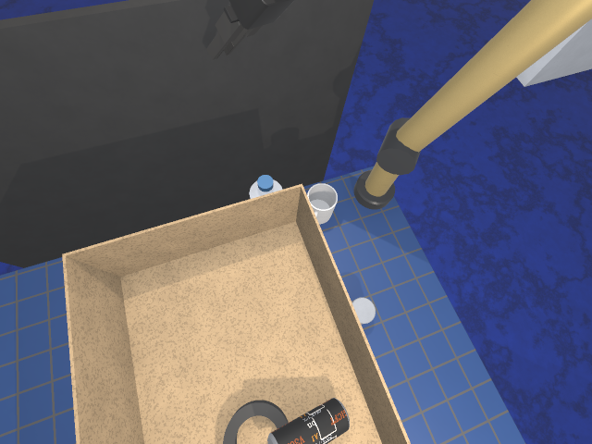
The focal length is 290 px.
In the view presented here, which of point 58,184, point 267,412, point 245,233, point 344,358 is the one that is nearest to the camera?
point 267,412

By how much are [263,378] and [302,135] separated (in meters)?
0.682

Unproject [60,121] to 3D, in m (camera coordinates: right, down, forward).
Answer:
(-0.480, -0.204, 0.584)

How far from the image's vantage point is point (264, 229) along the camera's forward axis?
2.120ft

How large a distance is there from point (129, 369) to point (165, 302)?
0.127m

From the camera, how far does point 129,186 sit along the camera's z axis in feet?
2.756

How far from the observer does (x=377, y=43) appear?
182.7cm

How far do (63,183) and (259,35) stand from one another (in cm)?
61.7

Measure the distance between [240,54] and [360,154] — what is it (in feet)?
3.335

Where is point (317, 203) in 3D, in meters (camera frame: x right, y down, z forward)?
(0.052, -0.043, 0.688)

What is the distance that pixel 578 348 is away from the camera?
1.195 m

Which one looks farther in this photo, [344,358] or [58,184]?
[58,184]

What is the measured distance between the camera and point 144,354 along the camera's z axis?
54.9 centimetres

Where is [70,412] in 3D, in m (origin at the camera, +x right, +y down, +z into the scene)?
(-0.402, 0.339, 0.512)

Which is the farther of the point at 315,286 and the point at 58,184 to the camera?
the point at 58,184

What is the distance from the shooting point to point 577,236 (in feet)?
4.561

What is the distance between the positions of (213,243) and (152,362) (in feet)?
0.819

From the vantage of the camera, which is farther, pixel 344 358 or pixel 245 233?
pixel 245 233

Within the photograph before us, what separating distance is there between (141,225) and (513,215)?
1.685 meters

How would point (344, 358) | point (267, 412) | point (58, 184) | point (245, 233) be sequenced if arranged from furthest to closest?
point (58, 184) → point (245, 233) → point (344, 358) → point (267, 412)

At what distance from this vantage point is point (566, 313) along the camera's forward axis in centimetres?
124.7

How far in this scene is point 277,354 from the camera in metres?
0.562

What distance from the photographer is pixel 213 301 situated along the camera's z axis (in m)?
0.593
